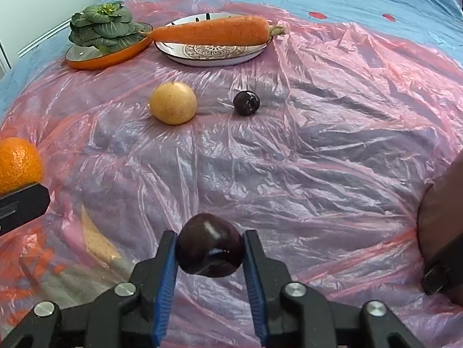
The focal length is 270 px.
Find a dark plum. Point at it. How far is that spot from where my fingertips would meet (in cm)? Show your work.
Where the fingertips would meet: pixel (211, 242), depth: about 12.9 cm
Dark plum: pixel (209, 245), depth: about 10.4 cm
Ahead = object depth - fingertip depth = 10.4 - 12.9 = -2.5 cm
Right of the fingertips: about -0.1 cm
Down from the fingertips: about -0.6 cm
Distance = sqrt(ahead^2 + right^2 + down^2) = sqrt((-2.5)^2 + (-0.1)^2 + (-0.6)^2) = 2.6 cm
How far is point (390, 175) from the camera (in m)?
0.217
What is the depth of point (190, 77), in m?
0.350
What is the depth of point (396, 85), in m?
0.293
